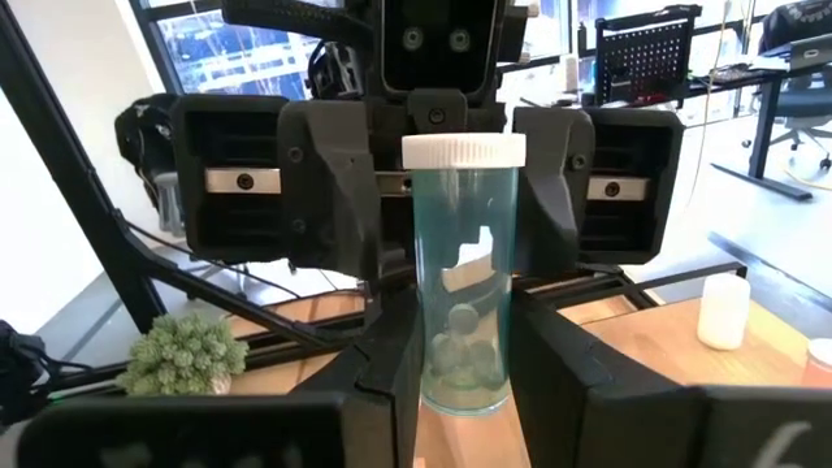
which is smaller irl, the white bottle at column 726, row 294 or the white cap at column 437, row 150 -> white cap
To get to the white cap at column 437, row 150, does the white bottle need to travel up or down in the frame? -> up
Depth from the camera, the white cap at column 437, row 150 as reference: is the white bottle farther or closer? -> farther
